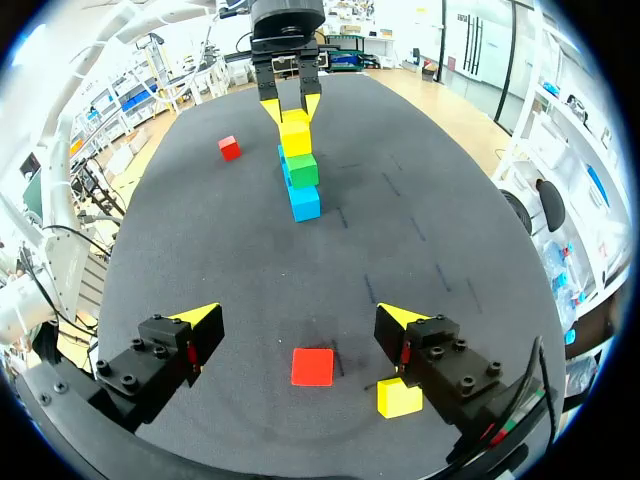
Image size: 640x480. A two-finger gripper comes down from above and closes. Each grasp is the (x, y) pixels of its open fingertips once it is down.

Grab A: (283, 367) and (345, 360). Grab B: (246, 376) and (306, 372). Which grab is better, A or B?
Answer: A

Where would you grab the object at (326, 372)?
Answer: [[284, 365], [345, 365]]

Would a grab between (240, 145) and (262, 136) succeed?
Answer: No

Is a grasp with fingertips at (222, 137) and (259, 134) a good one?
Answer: No

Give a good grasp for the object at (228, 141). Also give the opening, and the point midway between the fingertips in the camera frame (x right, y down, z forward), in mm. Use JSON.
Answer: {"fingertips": [[217, 157], [244, 146]], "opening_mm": 51, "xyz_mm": [-133, -143, 335]}

